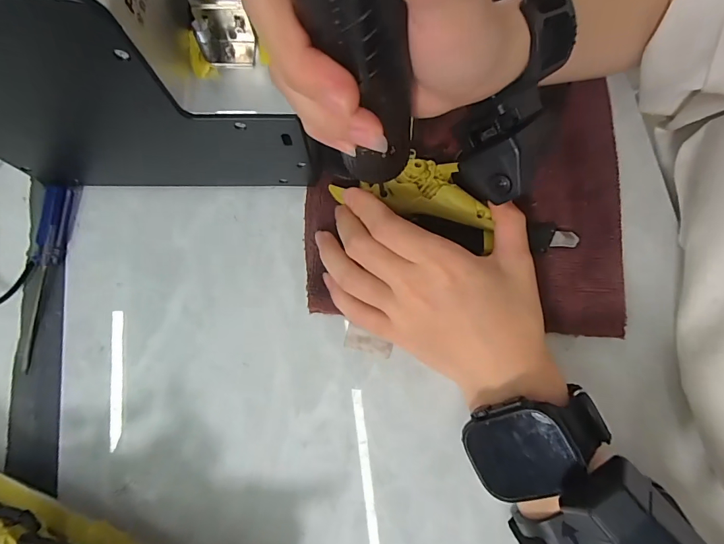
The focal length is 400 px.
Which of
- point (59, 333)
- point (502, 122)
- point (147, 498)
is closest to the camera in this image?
point (502, 122)

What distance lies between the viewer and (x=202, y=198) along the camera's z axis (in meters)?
0.269

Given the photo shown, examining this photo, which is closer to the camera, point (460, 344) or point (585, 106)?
point (460, 344)

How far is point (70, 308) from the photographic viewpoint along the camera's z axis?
0.843ft

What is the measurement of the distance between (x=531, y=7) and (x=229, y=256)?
0.211m

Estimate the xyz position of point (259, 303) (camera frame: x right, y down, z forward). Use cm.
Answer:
(-6.6, 2.0, 25.8)

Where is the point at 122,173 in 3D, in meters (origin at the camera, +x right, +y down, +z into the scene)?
(-0.156, -0.064, 0.260)

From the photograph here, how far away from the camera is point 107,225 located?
0.266 meters

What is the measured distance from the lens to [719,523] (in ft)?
0.727

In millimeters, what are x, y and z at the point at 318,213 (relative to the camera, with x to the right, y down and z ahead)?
(-28, -37, 256)

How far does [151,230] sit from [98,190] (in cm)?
4.7

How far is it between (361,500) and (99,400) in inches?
6.61

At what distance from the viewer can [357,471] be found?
23.4 cm

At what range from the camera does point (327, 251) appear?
0.234 m

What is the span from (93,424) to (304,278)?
151mm

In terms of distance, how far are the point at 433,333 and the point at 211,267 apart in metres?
0.150

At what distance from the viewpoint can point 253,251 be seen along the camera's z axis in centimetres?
26.6

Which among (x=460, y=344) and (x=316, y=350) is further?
(x=316, y=350)

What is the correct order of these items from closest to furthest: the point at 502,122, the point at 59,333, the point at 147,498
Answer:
the point at 502,122 < the point at 147,498 < the point at 59,333

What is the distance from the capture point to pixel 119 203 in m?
0.267

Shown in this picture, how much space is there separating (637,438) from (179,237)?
30.7 centimetres

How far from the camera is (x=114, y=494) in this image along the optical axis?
22.5 centimetres
